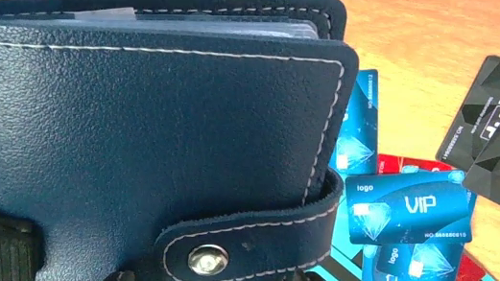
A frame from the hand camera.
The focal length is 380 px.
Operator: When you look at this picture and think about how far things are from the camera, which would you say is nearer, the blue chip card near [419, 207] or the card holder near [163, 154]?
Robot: That would be the card holder.
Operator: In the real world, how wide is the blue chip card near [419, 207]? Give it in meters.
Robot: roughly 0.053 m
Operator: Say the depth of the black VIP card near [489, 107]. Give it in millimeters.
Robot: 275 mm.
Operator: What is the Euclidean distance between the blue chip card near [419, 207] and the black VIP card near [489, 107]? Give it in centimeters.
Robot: The distance is about 8.8 cm.
